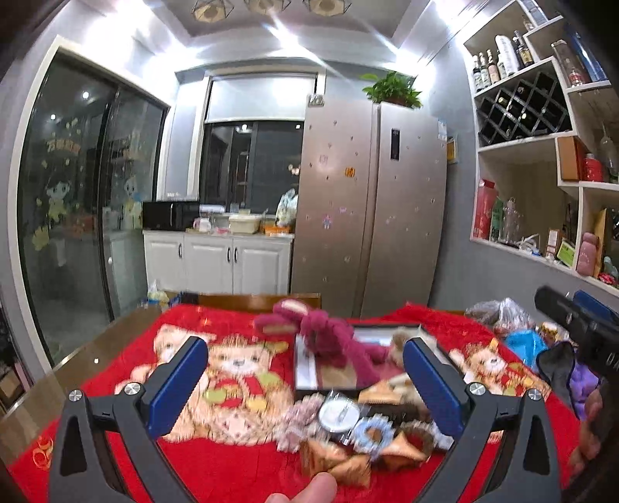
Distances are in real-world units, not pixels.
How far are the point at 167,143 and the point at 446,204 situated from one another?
250.1 centimetres

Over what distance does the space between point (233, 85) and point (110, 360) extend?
2502 mm

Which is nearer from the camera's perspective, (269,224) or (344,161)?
(344,161)

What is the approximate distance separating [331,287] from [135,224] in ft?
6.154

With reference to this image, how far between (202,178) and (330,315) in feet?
5.892

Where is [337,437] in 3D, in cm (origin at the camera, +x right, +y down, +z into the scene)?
(4.1, 21.4, 24.0)

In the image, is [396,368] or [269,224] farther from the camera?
[269,224]

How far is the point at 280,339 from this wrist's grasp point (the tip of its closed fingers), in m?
0.400

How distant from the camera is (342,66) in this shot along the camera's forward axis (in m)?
1.680

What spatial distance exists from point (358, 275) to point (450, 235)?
0.641m

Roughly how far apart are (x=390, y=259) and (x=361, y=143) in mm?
693

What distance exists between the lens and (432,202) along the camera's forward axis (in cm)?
124.2

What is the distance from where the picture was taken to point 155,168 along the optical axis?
6.218 feet

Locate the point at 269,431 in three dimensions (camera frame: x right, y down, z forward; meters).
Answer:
(-0.048, 0.226, 0.266)

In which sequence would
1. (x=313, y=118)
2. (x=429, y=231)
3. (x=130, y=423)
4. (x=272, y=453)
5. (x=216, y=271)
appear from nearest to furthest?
(x=130, y=423) → (x=272, y=453) → (x=313, y=118) → (x=429, y=231) → (x=216, y=271)

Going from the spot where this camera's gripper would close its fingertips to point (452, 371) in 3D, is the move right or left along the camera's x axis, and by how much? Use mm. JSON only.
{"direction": "right", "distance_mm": 59}

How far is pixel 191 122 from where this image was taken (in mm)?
1847

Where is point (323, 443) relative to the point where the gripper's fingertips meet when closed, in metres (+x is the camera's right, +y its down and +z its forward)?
(0.024, 0.185, 0.106)

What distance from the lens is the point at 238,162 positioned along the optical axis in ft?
6.762

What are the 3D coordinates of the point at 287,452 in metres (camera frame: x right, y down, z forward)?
(-0.022, 0.236, 0.236)

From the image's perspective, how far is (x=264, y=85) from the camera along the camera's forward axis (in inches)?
70.62

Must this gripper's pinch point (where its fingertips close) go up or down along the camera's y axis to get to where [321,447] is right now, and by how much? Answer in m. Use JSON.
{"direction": "down", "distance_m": 0.170}

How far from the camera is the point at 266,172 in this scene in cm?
207.3

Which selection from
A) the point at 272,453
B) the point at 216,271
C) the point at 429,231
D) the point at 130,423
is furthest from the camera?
the point at 216,271

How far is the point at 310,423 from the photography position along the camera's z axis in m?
0.262

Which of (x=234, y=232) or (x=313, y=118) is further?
(x=234, y=232)

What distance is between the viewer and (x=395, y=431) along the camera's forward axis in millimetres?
235
